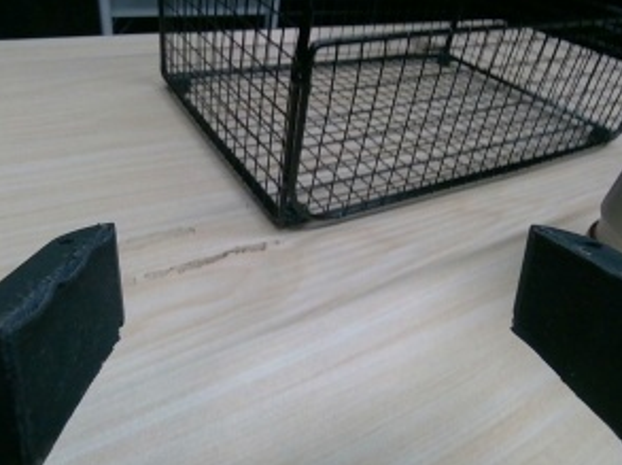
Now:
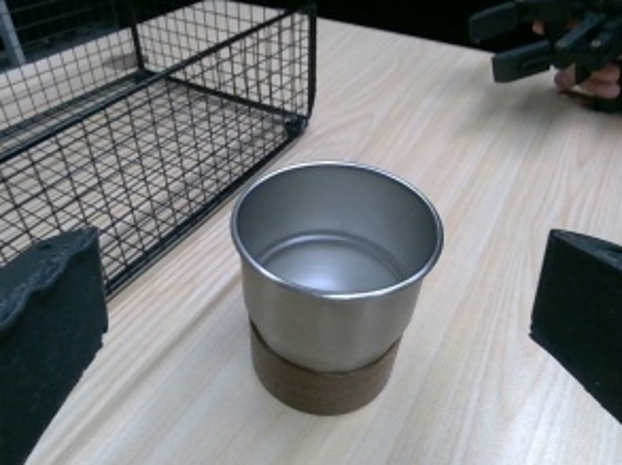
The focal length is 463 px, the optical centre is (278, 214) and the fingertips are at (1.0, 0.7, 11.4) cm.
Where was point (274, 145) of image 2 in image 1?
[567, 146]
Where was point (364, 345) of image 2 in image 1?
out of view
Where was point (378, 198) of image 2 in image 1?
out of view
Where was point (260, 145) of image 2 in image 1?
[550, 142]
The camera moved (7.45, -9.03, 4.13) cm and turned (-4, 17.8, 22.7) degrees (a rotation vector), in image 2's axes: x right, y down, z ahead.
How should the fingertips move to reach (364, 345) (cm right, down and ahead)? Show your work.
Match in image 1: out of view, so can't triangulate
Depth by eye ≈ 16.7 cm
Right of the camera = (x - centre x) · depth / focal length = (364 - 278) · 16.7 / 463 = 3.1 cm
Down from the camera = (y - centre y) · depth / focal length = (345 - 214) · 16.7 / 463 = 4.7 cm
From the fingertips = (right, down, depth) - fingertips = (3.1, 4.7, 16.7) - (1.0, 0.7, 11.4) = (2.1, 4.0, 5.3) cm
Between the fingers? no
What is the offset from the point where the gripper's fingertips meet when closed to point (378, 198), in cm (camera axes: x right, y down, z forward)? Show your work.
Match in image 1: out of view, so can't triangulate
Depth by eye ≈ 20.6 cm
Right of the camera = (x - centre x) · depth / focal length = (378 - 278) · 20.6 / 463 = 4.4 cm
Down from the camera = (y - centre y) · depth / focal length = (198 - 214) · 20.6 / 463 = -0.7 cm
From the fingertips = (right, down, depth) - fingertips = (4.4, -0.7, 20.6) - (1.0, 0.7, 11.4) = (3.4, -1.4, 9.2) cm
Between the fingers? no
